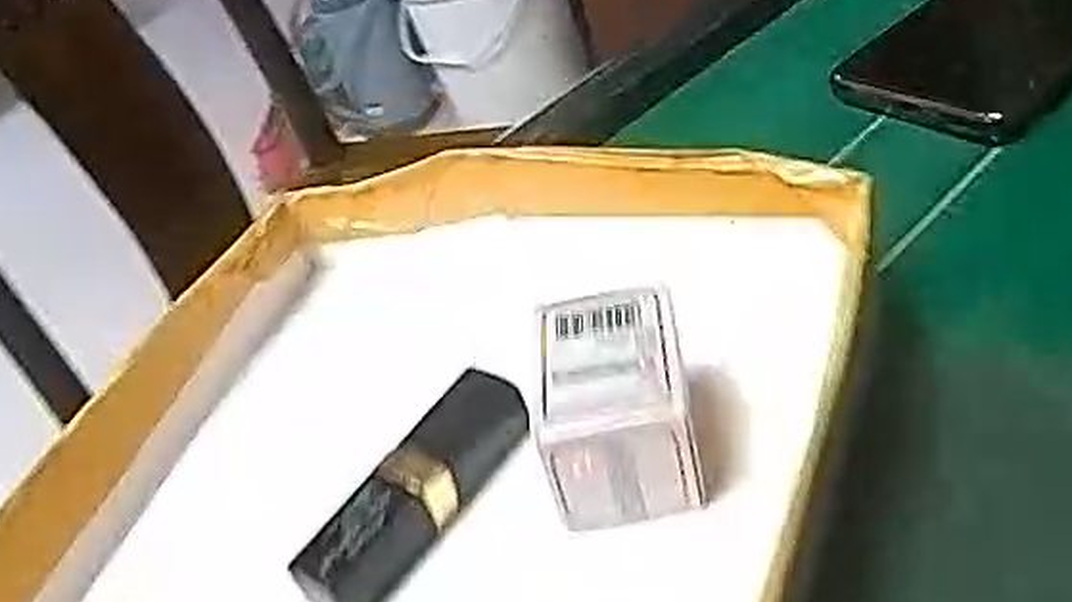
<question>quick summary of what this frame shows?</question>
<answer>A white-lined tray with yellowish sides holds a black tube with a gold band and a small pale box, next to a green surface with a black phone on it.</answer>
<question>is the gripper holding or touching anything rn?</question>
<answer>No gripper visible in view</answer>
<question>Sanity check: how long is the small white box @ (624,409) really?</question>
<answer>5.4 centimeters.</answer>
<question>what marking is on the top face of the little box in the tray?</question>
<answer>It has a black barcode printed on a pale background.</answer>
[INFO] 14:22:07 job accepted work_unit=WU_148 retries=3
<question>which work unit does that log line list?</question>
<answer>The work unit is WU_148.</answer>
